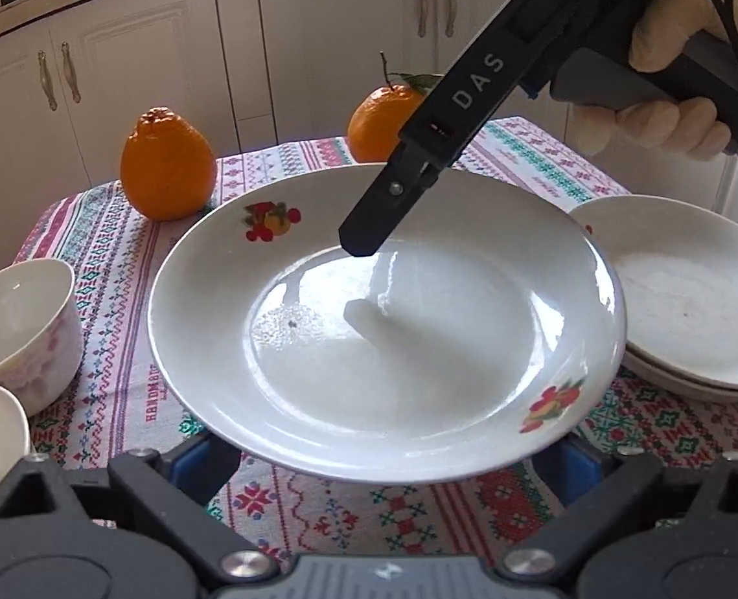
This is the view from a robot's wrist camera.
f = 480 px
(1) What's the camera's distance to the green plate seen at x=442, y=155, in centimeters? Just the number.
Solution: not in the image
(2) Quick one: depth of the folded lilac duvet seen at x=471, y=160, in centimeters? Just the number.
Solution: folded lilac duvet not found
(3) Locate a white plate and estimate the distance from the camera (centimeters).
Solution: x=393, y=364, 17.5 centimeters
